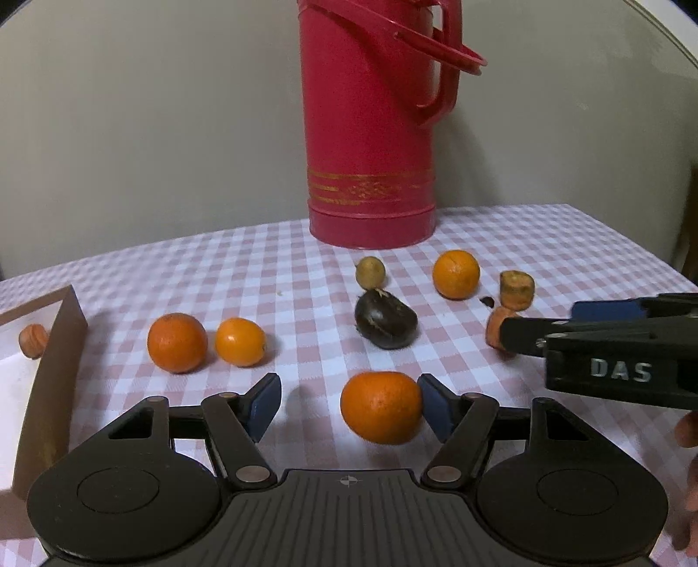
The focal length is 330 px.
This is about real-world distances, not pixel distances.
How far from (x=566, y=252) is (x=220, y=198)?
46.8cm

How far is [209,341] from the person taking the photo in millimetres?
221

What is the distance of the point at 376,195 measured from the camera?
0.311 metres

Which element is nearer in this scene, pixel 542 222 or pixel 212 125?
pixel 212 125

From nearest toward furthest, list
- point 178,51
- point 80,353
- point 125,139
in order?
point 80,353
point 178,51
point 125,139

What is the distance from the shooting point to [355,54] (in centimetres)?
23.3

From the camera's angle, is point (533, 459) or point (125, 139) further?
point (125, 139)

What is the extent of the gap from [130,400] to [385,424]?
0.163 metres

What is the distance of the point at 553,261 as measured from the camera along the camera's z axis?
1.009 ft

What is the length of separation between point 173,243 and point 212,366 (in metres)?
0.263

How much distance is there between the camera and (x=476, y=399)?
98 millimetres

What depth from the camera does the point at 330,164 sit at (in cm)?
31.0

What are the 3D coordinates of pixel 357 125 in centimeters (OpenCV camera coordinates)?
(0.7, -16.4, 27.6)

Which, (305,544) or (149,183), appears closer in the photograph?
(305,544)

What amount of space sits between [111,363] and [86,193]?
14.31 inches

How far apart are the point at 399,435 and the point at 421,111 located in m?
0.281

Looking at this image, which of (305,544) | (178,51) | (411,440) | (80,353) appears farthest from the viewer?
(178,51)

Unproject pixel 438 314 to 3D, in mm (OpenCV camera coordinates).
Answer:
(67, 10, 239)

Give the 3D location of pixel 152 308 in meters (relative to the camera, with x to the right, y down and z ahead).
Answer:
(-0.180, 0.007, 0.260)

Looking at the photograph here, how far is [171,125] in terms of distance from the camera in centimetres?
35.7

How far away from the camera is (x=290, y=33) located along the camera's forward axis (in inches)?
12.58

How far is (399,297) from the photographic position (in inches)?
10.27

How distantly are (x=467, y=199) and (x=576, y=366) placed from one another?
0.440m
